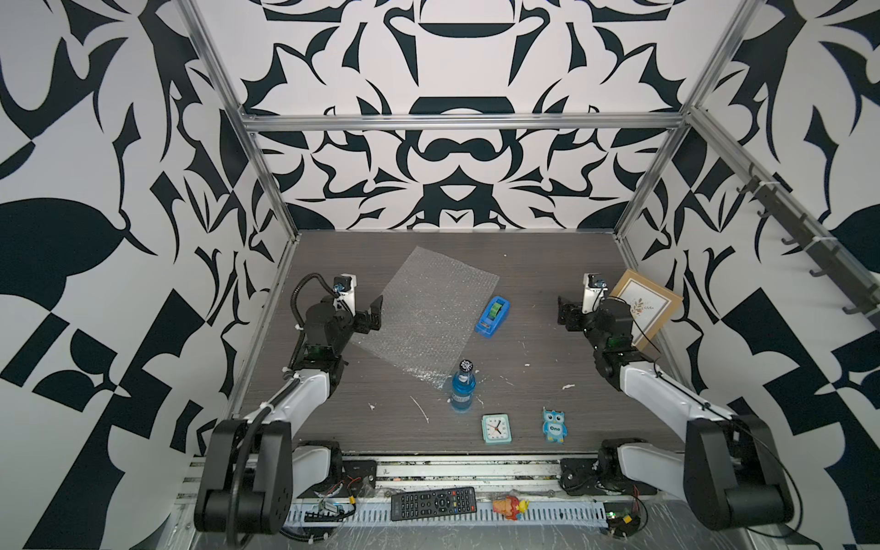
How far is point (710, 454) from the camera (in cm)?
42.3
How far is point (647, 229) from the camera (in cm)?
111.1
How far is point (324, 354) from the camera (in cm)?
66.4
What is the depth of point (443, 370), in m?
0.90
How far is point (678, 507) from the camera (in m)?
0.72
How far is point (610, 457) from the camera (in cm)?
67.0
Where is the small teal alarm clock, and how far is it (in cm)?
(496, 429), 80.2 cm
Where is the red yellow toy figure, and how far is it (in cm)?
(514, 509), 69.1 cm
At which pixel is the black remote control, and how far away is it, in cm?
(458, 501), 71.9 cm
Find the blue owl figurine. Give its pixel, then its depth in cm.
(555, 429), 81.0 cm
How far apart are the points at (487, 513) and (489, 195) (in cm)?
87.5
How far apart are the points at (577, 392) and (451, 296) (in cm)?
42.5
